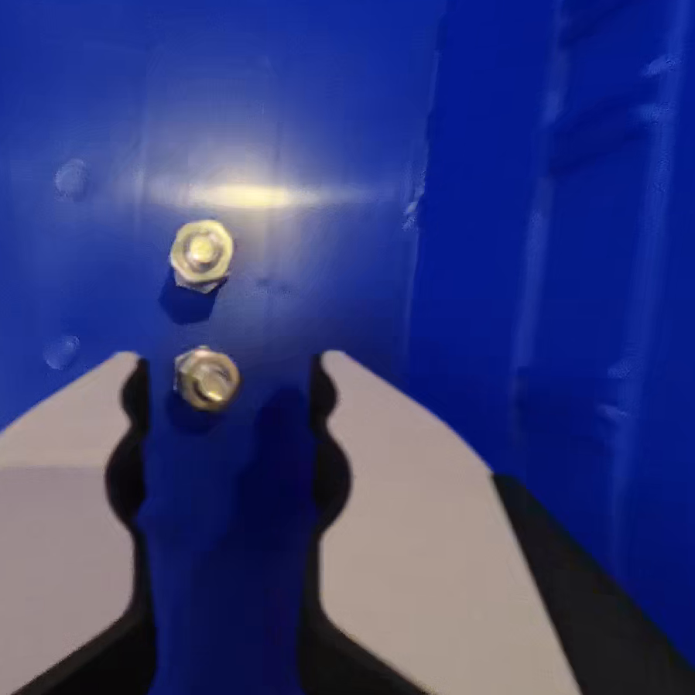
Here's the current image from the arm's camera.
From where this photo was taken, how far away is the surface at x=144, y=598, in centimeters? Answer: Roughly 6.8cm.
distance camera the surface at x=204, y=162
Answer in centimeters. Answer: Its depth is about 16.6cm.
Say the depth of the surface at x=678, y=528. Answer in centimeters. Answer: Approximately 9.5cm.
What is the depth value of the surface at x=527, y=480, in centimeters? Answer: I'd estimate 12.7cm.
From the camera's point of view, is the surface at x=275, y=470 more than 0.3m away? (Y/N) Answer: N
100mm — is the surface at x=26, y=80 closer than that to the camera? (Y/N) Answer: N
